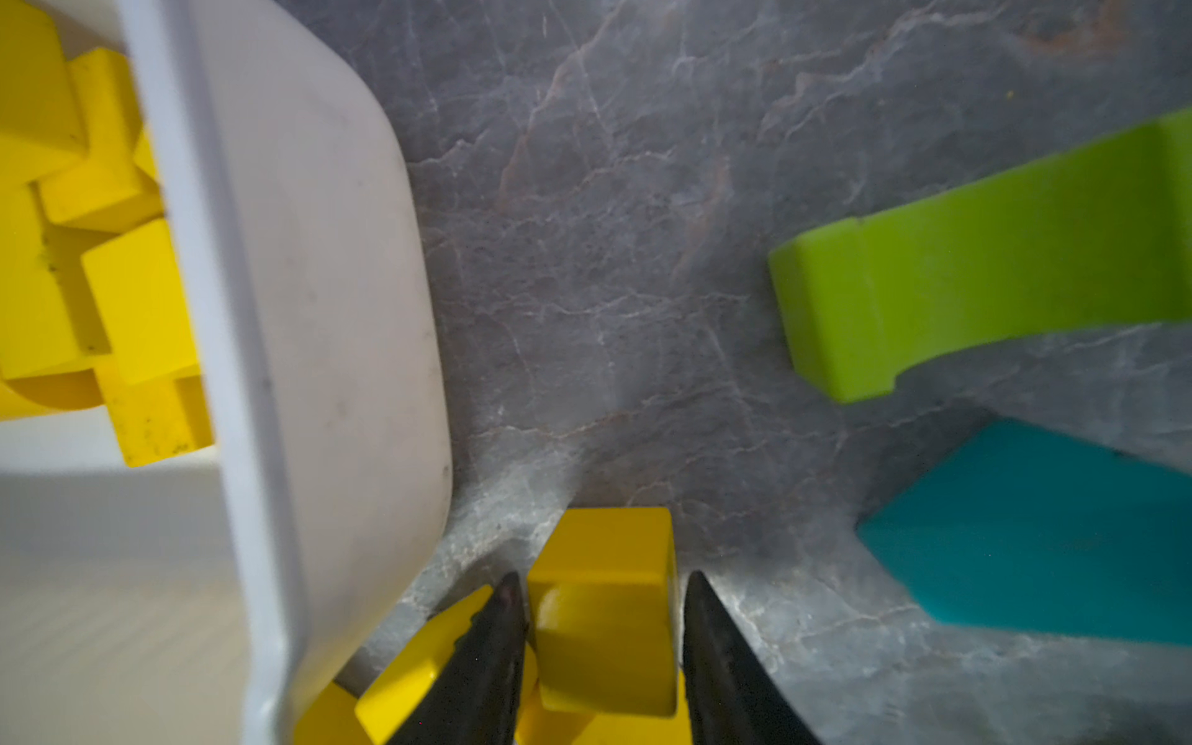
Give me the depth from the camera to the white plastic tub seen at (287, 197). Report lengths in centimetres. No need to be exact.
6 cm
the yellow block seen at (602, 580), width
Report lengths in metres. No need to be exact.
0.03 m
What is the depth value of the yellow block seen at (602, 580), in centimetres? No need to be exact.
8 cm
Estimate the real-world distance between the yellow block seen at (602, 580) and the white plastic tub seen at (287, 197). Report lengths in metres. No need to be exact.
0.08 m
